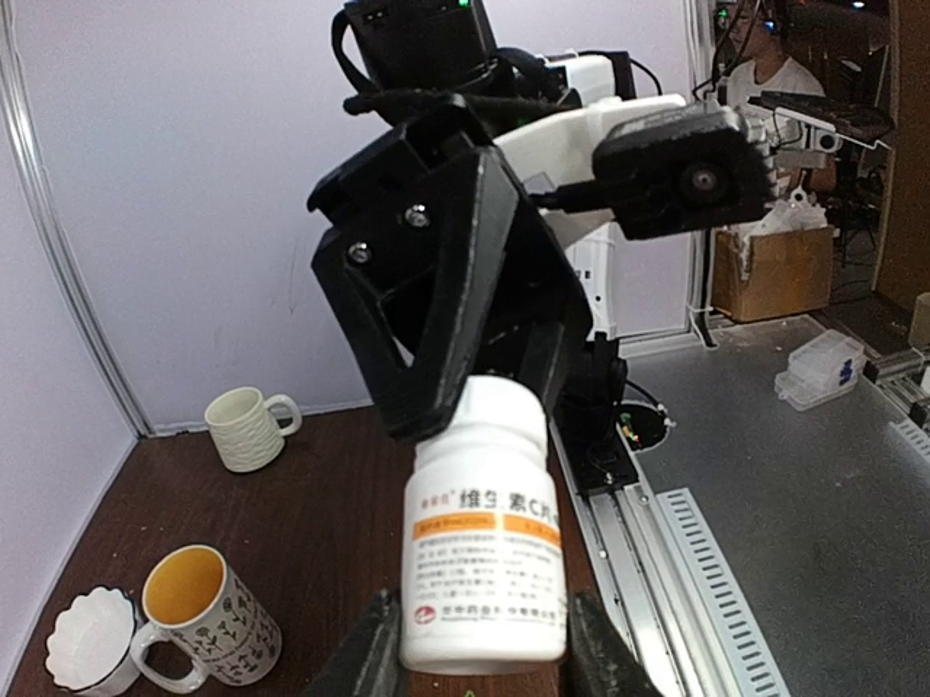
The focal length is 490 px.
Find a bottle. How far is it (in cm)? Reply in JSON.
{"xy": [483, 587], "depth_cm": 7.5}
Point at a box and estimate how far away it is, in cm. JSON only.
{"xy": [782, 279], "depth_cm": 71.9}
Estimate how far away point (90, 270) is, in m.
0.64
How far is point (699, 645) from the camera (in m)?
0.34
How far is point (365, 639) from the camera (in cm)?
7.2
